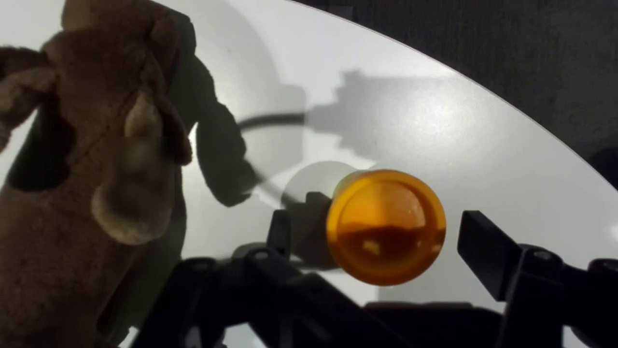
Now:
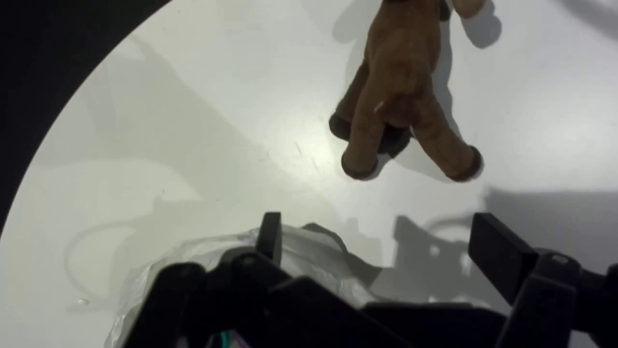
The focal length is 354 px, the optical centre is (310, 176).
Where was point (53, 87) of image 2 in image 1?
out of view
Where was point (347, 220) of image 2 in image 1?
out of view
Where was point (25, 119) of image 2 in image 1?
out of view
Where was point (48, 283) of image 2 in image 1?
out of view
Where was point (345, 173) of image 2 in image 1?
out of view
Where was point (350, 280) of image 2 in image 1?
out of view
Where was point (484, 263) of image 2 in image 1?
on the gripper
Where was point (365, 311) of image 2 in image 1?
on the gripper
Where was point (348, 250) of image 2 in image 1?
out of view
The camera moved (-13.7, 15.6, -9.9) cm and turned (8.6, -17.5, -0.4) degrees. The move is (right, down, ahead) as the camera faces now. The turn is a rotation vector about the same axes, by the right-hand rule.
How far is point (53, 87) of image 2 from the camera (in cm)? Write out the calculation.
Same point in image 1: out of view, so can't triangulate
Depth ~ 42.6 cm
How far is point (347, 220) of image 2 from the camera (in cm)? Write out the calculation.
Same point in image 1: out of view, so can't triangulate
Depth ~ 33.4 cm
